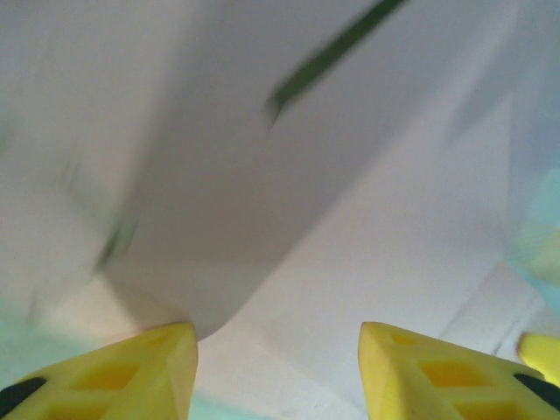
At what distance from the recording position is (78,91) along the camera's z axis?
7.3 centimetres

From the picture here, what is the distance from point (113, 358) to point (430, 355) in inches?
2.60

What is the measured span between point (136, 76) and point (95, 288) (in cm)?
5.7

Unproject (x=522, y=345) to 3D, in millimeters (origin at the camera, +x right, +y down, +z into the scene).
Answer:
(157, 85, 216)

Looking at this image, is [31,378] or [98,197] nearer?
[31,378]

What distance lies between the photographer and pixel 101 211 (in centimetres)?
8.6

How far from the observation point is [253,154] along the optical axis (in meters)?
0.107

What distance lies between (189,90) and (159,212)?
3.4 centimetres

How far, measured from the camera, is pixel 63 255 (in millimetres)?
85

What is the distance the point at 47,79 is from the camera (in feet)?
0.227

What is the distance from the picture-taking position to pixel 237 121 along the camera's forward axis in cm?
10.0

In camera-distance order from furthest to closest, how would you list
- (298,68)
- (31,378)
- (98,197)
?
(298,68)
(98,197)
(31,378)

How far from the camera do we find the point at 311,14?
10.0cm

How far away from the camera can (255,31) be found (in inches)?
3.66

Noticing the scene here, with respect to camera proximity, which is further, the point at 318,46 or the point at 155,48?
the point at 318,46

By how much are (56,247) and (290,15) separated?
0.288ft

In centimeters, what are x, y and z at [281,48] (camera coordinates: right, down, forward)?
(0.2, -4.8, 10.0)

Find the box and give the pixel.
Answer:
(289, 175)
